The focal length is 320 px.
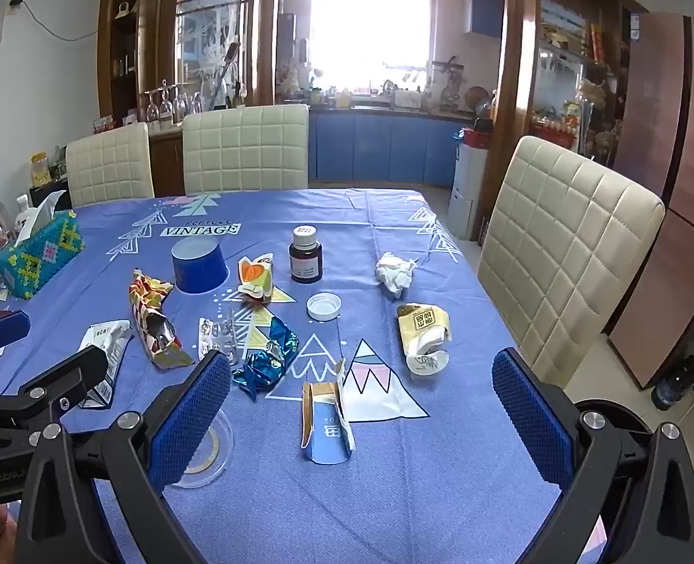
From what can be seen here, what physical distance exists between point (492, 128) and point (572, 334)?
1.83 metres

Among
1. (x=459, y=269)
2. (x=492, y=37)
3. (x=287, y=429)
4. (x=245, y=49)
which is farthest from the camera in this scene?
(x=492, y=37)

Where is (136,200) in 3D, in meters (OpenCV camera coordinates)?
(-0.580, -0.213, 0.717)

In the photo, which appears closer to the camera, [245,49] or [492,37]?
[245,49]

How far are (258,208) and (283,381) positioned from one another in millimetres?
445

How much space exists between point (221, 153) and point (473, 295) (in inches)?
31.33

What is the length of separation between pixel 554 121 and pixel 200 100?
2.10 metres

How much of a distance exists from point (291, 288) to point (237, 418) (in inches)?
7.88

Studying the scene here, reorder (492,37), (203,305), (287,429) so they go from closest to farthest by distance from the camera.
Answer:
(287,429) < (203,305) < (492,37)

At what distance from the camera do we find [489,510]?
0.602ft

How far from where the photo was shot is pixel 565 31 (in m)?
1.18

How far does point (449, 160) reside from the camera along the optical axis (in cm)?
311.9

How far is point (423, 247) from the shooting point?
519 mm

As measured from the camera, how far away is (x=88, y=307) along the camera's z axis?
366 millimetres

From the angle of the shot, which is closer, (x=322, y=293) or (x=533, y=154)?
(x=322, y=293)

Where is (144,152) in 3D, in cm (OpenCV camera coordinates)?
(-67.0, -41.3, 83.2)

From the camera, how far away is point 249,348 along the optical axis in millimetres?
332

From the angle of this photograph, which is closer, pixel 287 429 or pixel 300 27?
pixel 287 429

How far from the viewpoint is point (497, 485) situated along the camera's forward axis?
20.1 centimetres

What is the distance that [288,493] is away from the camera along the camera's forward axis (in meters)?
0.20

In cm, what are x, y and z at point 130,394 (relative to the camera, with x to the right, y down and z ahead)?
(-22.5, 11.9, 26.2)

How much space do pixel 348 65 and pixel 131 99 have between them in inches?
92.70

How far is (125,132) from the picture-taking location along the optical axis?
2.585ft
